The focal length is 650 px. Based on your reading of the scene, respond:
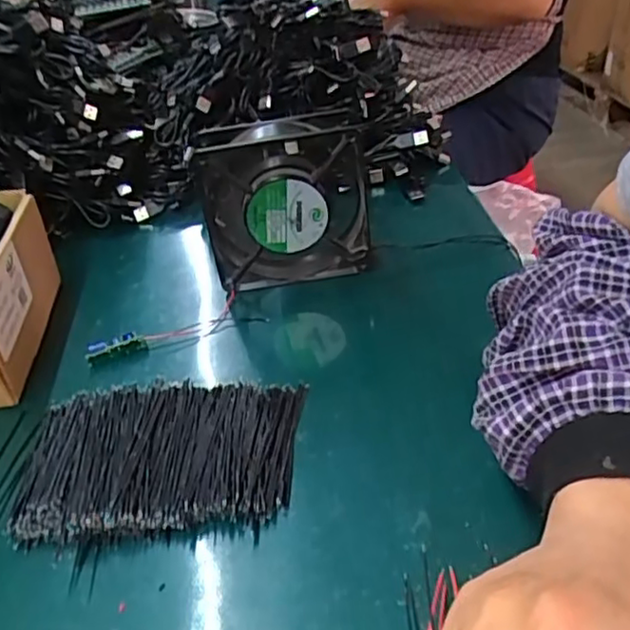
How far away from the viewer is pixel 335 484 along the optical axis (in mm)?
351

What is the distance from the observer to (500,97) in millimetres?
1079

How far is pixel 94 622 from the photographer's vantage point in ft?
1.006

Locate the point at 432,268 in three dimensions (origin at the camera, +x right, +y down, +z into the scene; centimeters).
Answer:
(9.4, -3.7, 51.8)

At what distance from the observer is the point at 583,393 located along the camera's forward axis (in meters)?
0.284

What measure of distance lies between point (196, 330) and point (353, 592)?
0.782 feet

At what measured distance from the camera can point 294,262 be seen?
0.522m

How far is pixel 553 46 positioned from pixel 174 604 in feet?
3.631

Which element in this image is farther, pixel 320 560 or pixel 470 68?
pixel 470 68

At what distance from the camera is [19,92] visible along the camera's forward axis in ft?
1.869

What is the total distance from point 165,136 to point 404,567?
1.651ft

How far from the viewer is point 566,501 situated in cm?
25.6

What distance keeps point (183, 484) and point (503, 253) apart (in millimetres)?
312

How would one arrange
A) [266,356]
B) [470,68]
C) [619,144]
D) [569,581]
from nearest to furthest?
[569,581] → [266,356] → [470,68] → [619,144]

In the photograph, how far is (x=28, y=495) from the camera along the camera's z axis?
1.170ft

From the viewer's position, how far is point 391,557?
31.3cm

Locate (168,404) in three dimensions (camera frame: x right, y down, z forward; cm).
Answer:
(-9.0, 5.5, 39.9)

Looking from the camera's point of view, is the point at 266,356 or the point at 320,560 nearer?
the point at 320,560

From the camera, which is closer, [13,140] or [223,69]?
[13,140]

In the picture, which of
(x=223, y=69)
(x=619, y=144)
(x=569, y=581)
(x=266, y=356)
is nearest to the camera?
(x=569, y=581)

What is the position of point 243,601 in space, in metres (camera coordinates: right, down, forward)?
(-0.034, 0.135, 0.304)

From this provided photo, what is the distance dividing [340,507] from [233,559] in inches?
2.38

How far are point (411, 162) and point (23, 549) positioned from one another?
17.68 inches
